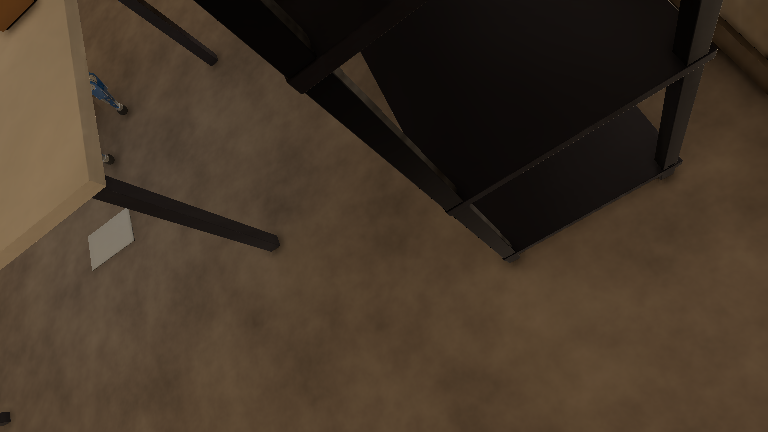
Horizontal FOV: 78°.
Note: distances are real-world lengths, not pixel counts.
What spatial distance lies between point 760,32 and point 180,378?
1.975 meters

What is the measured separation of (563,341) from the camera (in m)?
1.199

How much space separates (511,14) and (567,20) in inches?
4.09

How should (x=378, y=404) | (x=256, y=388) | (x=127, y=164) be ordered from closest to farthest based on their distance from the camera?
1. (x=378, y=404)
2. (x=256, y=388)
3. (x=127, y=164)

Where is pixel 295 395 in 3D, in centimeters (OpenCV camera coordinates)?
(-27.8, 56.4, 149.2)

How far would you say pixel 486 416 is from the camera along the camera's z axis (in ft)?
4.044

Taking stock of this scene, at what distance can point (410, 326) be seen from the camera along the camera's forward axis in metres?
1.386

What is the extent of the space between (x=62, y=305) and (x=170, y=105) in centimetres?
101.5

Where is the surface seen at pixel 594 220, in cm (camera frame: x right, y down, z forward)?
(55.0, 1.2, 124.1)

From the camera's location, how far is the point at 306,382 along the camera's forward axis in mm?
1487

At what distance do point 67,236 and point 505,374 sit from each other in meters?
2.089

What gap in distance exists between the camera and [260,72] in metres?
1.947

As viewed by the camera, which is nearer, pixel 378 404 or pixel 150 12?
pixel 378 404

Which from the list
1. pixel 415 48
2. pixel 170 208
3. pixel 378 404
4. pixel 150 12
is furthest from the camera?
pixel 150 12

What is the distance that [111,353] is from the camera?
1903 mm

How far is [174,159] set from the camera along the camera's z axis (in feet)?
6.701

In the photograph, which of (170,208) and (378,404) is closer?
(170,208)

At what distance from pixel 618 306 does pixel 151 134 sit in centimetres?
200.0

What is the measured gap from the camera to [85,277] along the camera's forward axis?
6.888 ft

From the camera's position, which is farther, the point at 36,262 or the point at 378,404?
the point at 36,262

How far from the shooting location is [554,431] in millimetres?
1156

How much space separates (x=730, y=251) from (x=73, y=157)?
4.911 feet

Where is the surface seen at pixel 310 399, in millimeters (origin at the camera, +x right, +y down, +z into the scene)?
(-227, 566, 1465)
